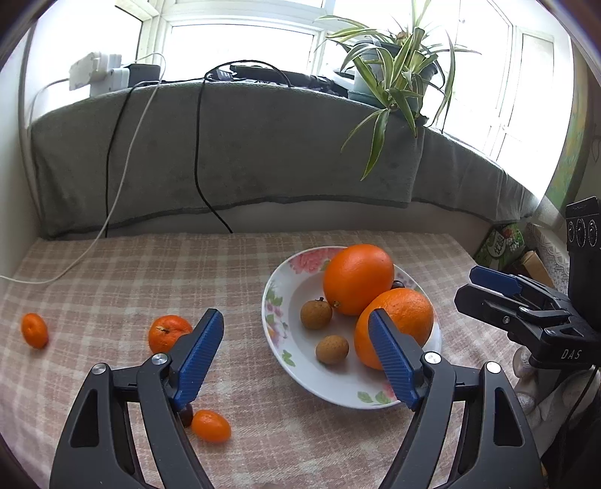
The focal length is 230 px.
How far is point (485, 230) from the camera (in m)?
0.59
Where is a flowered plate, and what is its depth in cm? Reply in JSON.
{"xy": [349, 384], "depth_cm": 15.7}
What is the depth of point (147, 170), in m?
0.25
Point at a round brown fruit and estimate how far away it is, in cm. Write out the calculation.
Position in the image: (316, 313)
Edge pixels: (300, 318), (331, 310)
Size in pixels = √((331 − 300)² + (318 − 310)²) = 32 px
True size ≈ 2.9 cm
Depth = focal length × true size / size in pixels = 230 × 2.9 / 32 = 20.8 cm
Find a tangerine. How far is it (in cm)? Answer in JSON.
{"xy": [361, 270], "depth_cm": 19.6}
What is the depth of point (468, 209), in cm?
46.7
